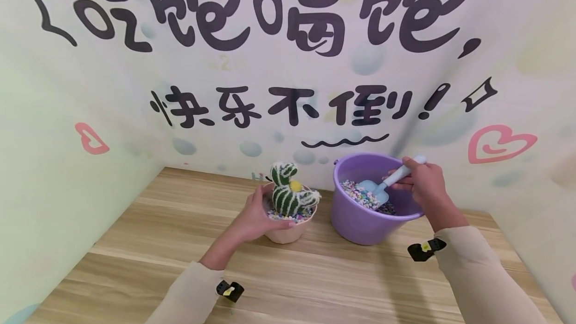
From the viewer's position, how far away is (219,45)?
1.270 feet

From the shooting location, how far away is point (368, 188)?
48.3cm

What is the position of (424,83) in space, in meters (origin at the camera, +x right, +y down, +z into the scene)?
(0.247, -0.158, 0.401)

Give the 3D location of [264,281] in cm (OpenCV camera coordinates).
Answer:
(-4.8, 27.5, 46.1)

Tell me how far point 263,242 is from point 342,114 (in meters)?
0.369

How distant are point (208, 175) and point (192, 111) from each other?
0.858 ft

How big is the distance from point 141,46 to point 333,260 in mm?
614

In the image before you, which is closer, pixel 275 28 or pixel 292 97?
pixel 275 28

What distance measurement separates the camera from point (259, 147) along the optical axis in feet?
1.902

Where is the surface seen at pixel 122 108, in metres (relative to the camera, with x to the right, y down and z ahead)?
(-0.377, -0.134, 0.507)

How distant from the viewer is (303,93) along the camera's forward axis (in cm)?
44.2

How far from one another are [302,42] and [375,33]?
11.6cm

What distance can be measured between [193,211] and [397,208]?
54.1cm

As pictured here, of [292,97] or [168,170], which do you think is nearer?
[292,97]

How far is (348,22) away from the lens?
0.345m

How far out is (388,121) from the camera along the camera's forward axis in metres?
0.474

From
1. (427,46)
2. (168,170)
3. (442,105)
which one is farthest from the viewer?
(168,170)

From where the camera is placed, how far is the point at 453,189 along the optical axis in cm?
59.6

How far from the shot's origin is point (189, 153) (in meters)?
0.627

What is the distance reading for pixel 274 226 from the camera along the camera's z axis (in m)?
0.413

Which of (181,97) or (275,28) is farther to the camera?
(181,97)

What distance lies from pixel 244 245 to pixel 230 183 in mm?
229

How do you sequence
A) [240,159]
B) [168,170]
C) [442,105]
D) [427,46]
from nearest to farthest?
[427,46] < [442,105] < [240,159] < [168,170]
